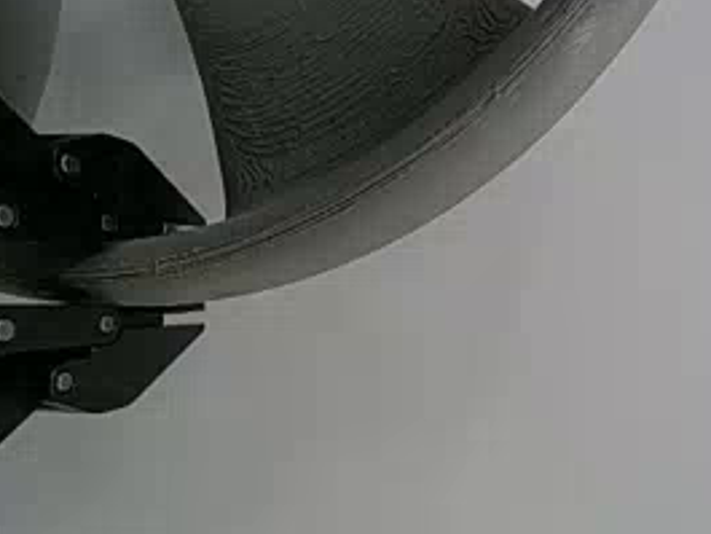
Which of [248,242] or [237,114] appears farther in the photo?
[237,114]

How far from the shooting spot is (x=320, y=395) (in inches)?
10.14

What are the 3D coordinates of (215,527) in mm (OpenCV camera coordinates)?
(-61, 116, 267)

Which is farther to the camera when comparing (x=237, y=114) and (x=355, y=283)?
(x=355, y=283)

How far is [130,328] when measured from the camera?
0.427 ft

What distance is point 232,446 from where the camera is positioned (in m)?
0.267

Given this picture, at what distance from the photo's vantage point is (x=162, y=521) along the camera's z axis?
273 millimetres

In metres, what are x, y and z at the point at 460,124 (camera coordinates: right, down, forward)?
(0.017, -0.023, 0.093)

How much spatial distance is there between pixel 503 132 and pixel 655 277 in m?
0.167

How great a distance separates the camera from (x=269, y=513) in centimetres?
26.1

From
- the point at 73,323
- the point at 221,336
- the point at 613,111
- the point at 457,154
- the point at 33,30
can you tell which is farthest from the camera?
the point at 221,336

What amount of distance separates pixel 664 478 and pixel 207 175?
9.32 inches

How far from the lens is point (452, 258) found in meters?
0.246

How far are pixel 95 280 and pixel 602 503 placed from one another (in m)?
0.208

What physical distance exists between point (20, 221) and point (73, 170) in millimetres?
17

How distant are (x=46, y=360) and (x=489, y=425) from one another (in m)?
0.174

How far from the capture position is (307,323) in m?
0.261

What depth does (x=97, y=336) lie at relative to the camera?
0.121m

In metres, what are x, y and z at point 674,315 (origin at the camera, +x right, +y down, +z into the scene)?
(0.131, 0.020, 0.222)

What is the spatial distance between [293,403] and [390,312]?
0.193ft

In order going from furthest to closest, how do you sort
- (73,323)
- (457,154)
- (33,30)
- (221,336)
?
(221,336), (33,30), (73,323), (457,154)

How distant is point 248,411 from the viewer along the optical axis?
0.265 m
